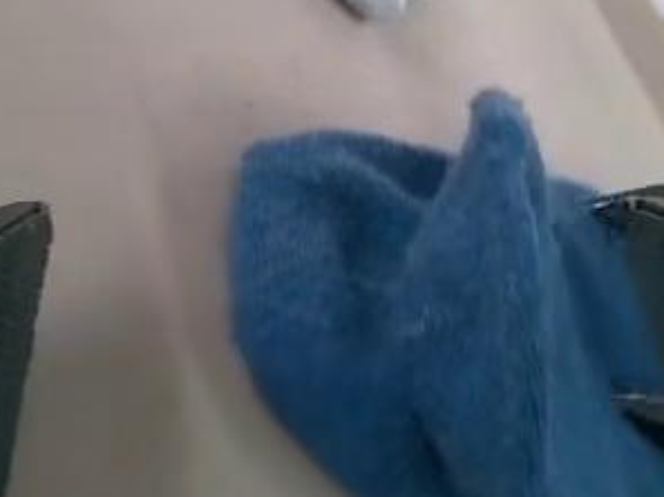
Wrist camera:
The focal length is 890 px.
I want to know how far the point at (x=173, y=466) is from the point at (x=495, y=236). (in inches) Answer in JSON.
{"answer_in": 2.2}

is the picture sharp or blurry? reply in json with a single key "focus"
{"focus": "blurry"}

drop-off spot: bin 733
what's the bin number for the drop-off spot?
the drop-off spot is bin 733.

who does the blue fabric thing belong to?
i can't tell who owns it just from the photo.

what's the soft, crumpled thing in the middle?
a piece of blue fabric

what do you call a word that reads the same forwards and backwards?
it's called a palindrome.

